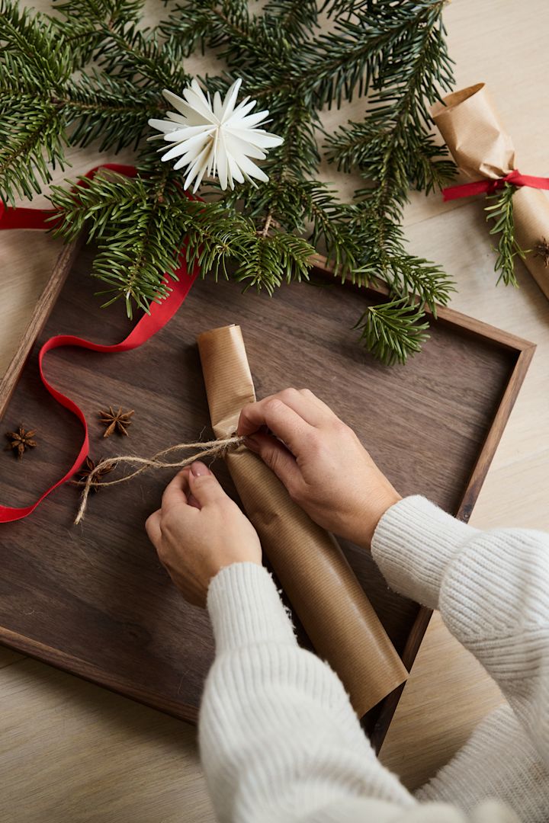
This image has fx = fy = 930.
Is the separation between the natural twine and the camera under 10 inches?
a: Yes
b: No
b

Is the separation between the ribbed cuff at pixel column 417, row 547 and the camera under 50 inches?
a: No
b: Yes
b

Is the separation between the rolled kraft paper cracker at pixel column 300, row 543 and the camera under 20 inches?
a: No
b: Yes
a

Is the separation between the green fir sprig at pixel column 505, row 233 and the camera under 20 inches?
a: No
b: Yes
a

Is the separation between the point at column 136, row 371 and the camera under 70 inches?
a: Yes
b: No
a

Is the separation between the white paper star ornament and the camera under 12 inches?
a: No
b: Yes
a

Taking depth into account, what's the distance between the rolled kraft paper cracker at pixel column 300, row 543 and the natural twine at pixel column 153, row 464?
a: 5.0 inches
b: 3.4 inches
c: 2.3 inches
a

